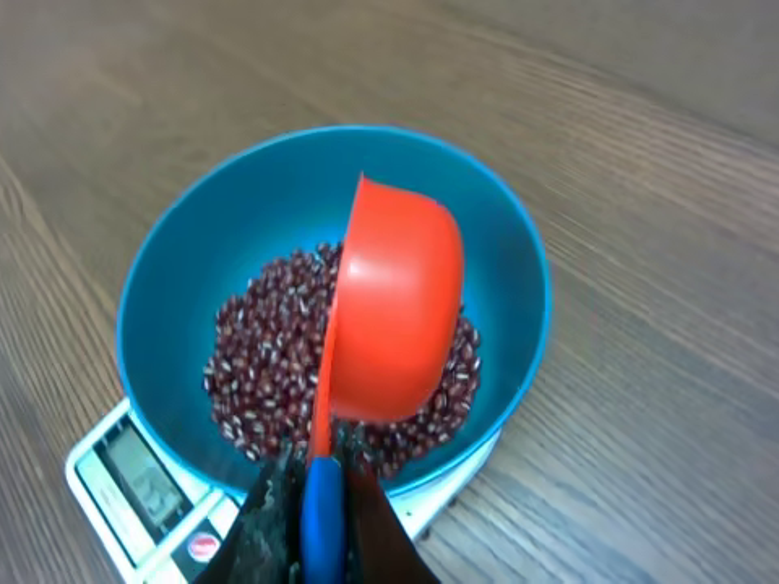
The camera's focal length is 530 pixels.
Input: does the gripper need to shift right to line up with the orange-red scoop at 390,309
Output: Yes.
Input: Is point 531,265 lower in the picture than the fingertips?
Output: No.
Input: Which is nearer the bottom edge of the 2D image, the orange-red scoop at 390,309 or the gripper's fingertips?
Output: The gripper's fingertips.
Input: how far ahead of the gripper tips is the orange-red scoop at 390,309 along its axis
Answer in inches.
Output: 1.1
